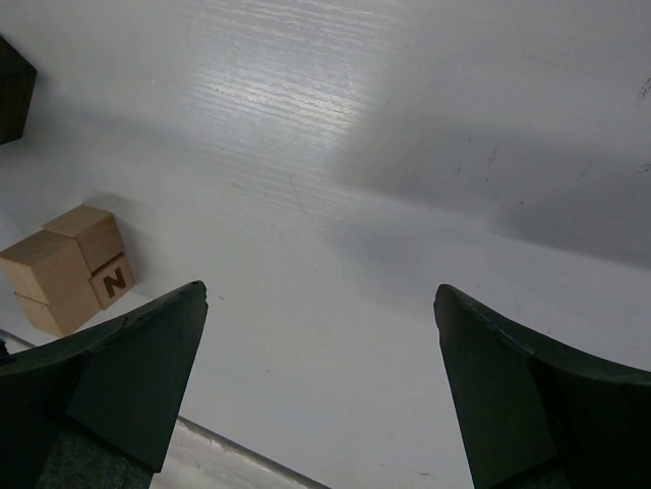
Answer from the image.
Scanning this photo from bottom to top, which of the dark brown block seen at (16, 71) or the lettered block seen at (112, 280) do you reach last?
the dark brown block
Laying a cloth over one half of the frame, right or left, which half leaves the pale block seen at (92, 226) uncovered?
right
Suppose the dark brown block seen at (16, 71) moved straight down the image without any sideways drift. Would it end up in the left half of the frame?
yes
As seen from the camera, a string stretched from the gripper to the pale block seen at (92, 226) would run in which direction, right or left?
left
